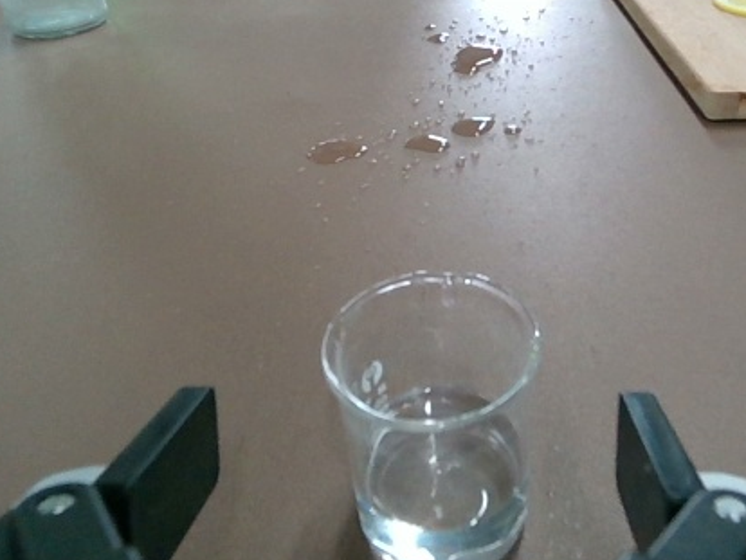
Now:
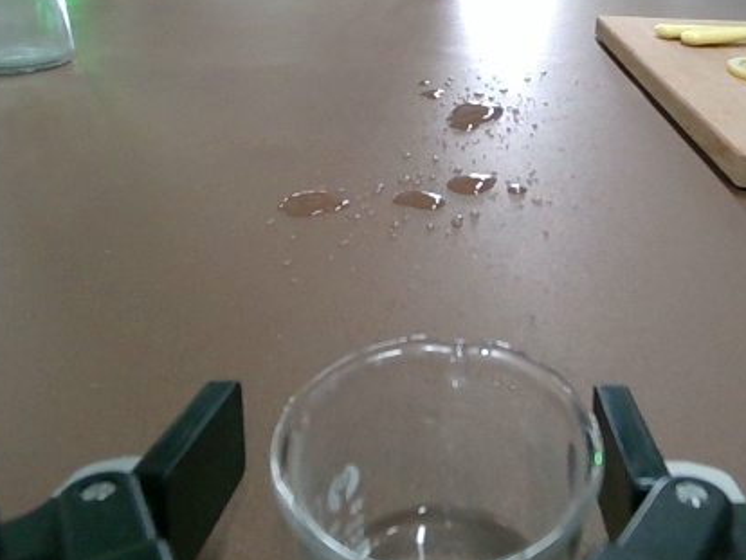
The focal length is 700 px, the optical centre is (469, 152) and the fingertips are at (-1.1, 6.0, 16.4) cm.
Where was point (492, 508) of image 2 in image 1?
[477, 388]
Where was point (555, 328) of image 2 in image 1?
[540, 253]
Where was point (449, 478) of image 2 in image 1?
[445, 368]
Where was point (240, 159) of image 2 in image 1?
[270, 112]
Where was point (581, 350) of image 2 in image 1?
[560, 272]
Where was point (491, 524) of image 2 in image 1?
[476, 398]
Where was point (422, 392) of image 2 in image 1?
[422, 311]
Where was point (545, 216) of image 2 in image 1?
[536, 154]
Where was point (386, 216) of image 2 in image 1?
[399, 160]
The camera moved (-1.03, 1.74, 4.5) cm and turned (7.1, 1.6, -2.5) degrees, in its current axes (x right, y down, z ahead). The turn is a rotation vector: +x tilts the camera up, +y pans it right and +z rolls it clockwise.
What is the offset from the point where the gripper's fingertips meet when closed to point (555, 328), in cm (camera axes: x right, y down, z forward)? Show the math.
In image 1: (540, 253)
Lens distortion: small
Without the rotation = (540, 253) rotated by (-7.1, -1.6, 2.5) degrees = (515, 346)
Parallax in x = 515 - 555 = -40 px
Pixels from centre = 515 - 469 = 46 px
Depth = (focal length * move right - pixels from centre * move ahead) / parallax = (700 * (-1.03) - 46 * 4.5) / (-40) = (-721 - 207) / (-40) = -928 / (-40) = 23.2 cm
Right of the camera = (x - centre x) * depth / focal length = (555 - 469) * 23.2 / 700 = 2.9 cm
Down from the camera = (y - centre y) * depth / focal length = (328 - 152) * 23.2 / 700 = 5.8 cm
Offset = (right, down, depth) - fingertips = (2.9, 5.8, 23.2) - (-1.1, 6.0, 16.4) = (4.0, -0.2, 6.8) cm
Between the fingers? no
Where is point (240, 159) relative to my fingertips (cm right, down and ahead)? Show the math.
In image 1: (270, 112)
Lens distortion: small
Without the rotation = (270, 112) rotated by (-7.1, -1.6, 2.5) degrees = (249, 190)
Parallax in y = 190 - 159 = 31 px
Pixels from centre = 190 - 152 = 38 px
Depth = (focal length * move down - pixels from centre * move ahead) / parallax = (700 * 1.74 - 38 * 4.5) / 31 = (1218 - 171) / 31 = 1047 / 31 = 33.8 cm
Right of the camera = (x - centre x) * depth / focal length = (240 - 469) * 33.8 / 700 = -11.1 cm
Down from the camera = (y - centre y) * depth / focal length = (159 - 152) * 33.8 / 700 = 0.3 cm
Offset = (right, down, depth) - fingertips = (-11.1, 0.3, 33.8) - (-1.1, 6.0, 16.4) = (-10.0, -5.7, 17.4) cm
Between the fingers? no
